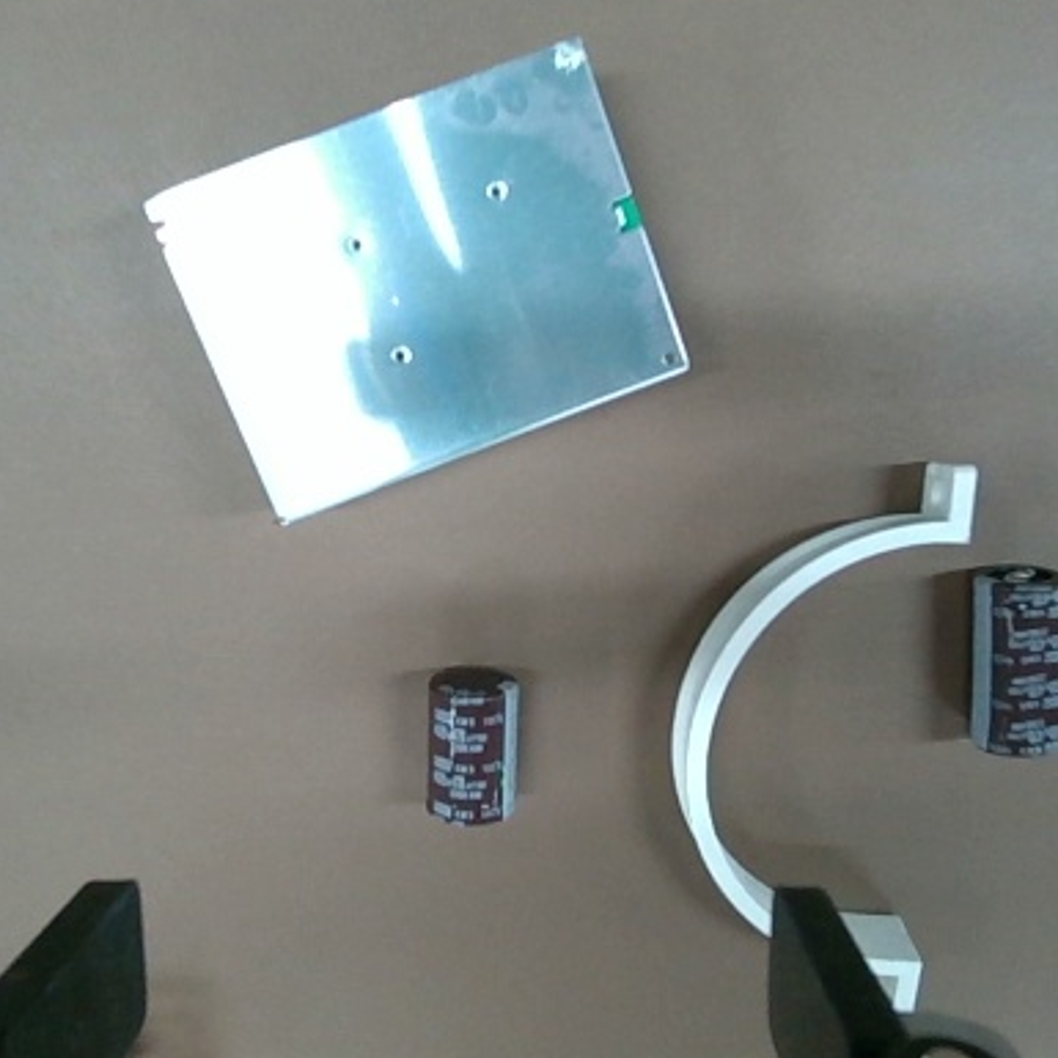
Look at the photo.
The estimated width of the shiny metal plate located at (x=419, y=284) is five inches.
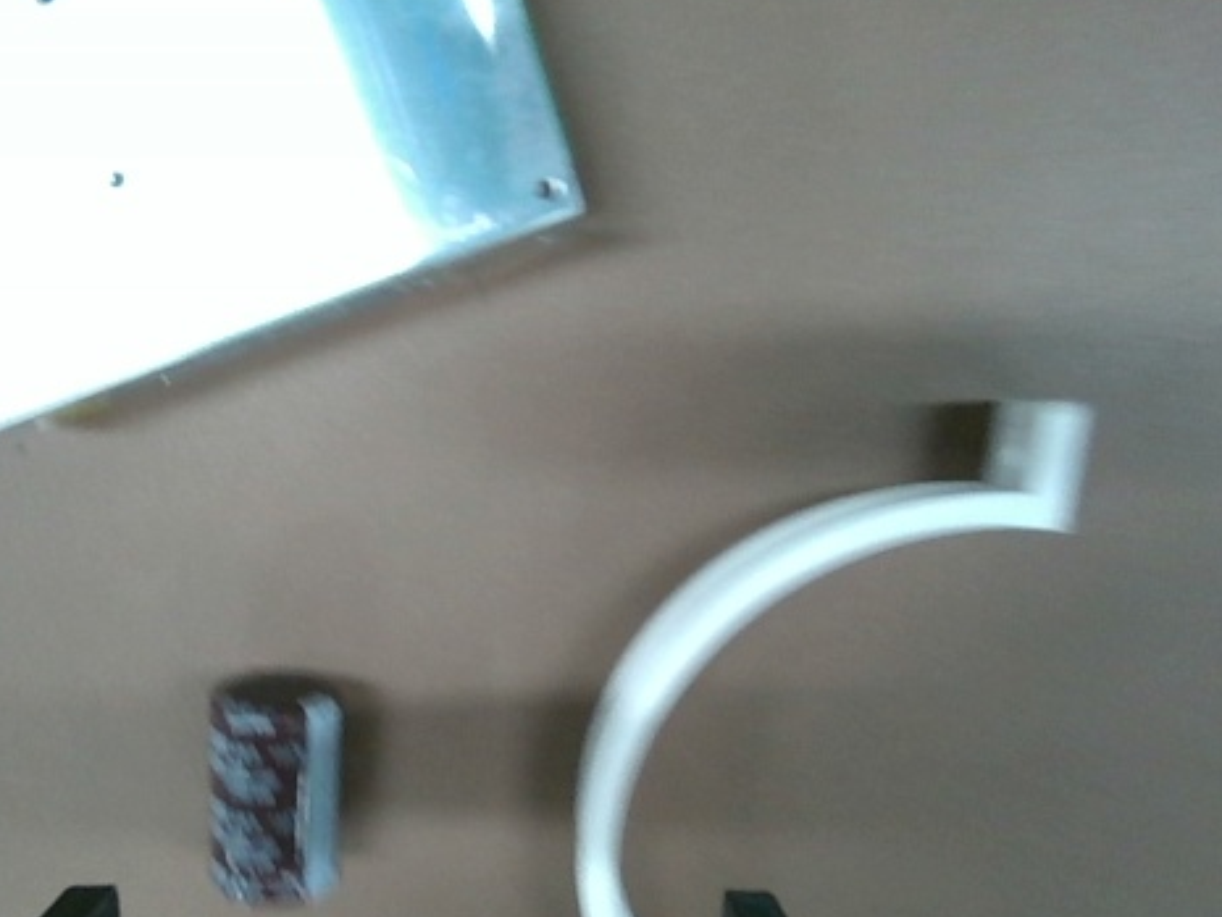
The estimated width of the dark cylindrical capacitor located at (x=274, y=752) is one inch.
